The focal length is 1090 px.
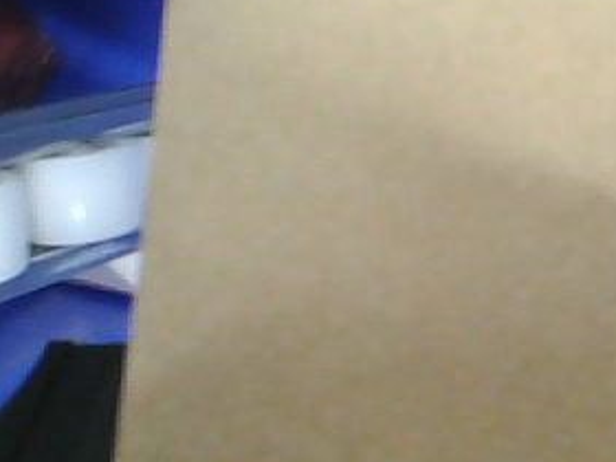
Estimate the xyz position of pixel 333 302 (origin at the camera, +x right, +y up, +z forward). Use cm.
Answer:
(0.2, -0.5, 8.4)

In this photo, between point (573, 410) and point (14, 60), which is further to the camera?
point (14, 60)

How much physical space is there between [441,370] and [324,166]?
0.018m

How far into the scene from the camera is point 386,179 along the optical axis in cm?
8.3

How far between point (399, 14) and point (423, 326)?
24mm

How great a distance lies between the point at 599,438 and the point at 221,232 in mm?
32

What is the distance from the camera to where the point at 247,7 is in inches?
3.28

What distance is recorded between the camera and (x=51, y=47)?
0.836 meters

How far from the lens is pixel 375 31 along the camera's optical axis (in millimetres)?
83

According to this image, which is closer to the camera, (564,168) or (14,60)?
(564,168)

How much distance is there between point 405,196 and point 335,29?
0.014 meters

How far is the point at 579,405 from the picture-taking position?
81 millimetres

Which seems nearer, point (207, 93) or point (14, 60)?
point (207, 93)

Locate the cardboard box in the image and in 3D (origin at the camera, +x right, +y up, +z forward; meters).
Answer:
(452, 174), at (0.011, 0.004, 0.083)

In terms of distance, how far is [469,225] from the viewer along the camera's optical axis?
83mm

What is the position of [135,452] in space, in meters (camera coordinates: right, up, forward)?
(-0.013, -0.016, 0.085)

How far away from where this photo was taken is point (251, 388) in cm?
8.4

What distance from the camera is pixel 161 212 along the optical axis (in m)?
0.084
